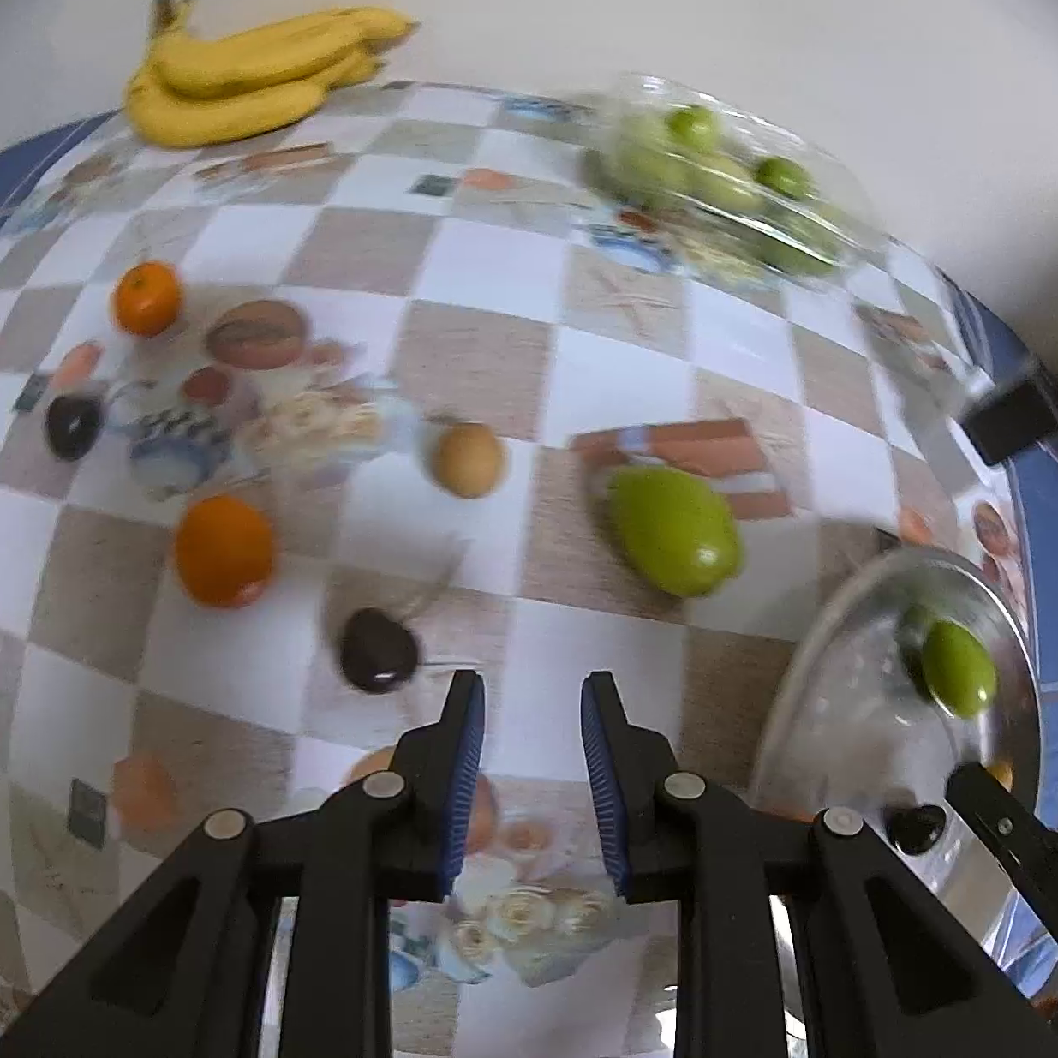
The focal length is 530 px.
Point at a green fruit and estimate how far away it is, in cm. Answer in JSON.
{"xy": [677, 529], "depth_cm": 16.9}
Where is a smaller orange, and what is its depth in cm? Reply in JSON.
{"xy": [148, 298], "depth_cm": 16.9}
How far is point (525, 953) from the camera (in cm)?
14.7
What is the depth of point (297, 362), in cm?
19.7
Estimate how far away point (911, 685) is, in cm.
20.5
